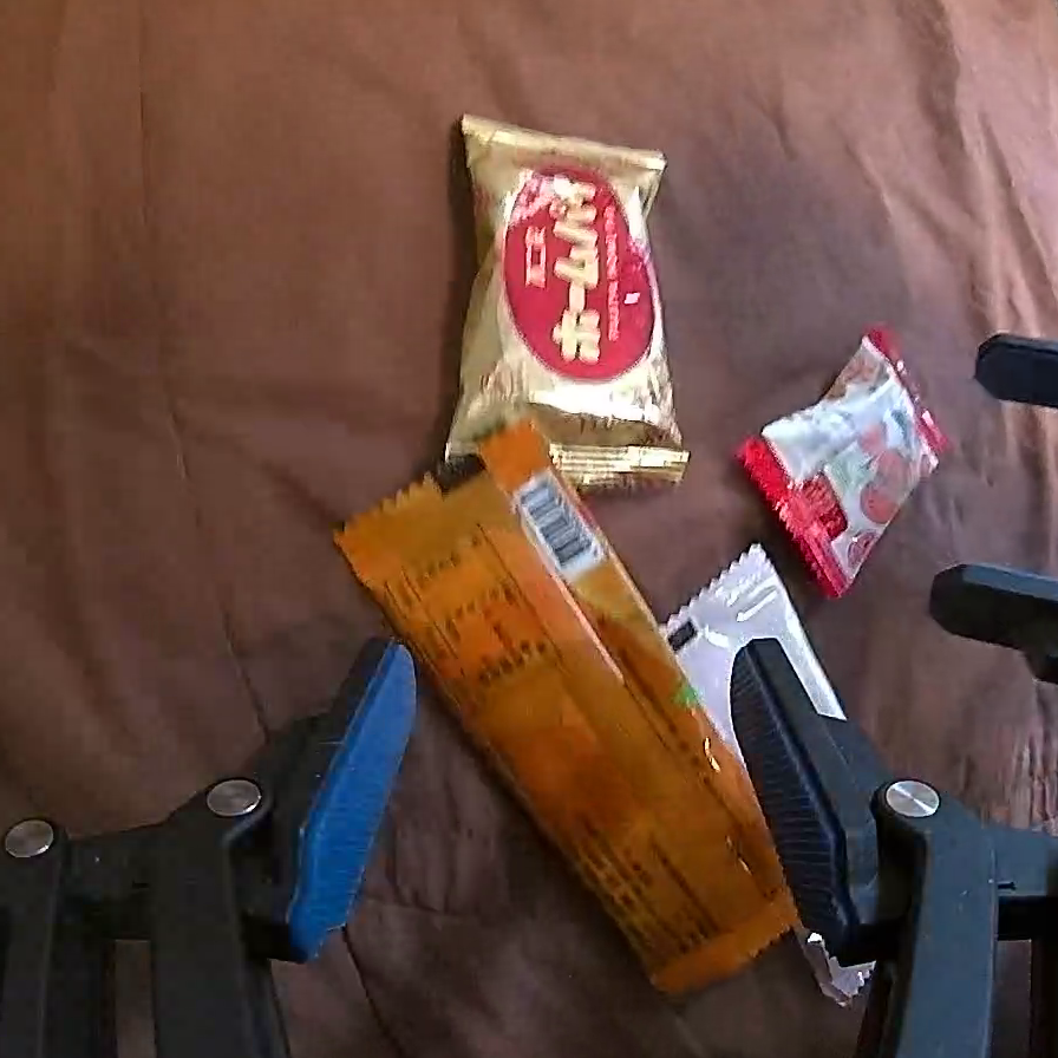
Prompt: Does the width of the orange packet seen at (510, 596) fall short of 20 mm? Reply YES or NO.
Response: NO

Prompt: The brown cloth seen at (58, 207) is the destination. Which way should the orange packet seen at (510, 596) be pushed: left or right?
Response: left

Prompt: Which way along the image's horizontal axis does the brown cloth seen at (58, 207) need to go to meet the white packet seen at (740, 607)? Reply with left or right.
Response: right

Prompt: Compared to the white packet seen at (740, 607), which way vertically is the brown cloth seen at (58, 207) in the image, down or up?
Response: up

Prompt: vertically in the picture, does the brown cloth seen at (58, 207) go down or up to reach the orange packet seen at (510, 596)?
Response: down

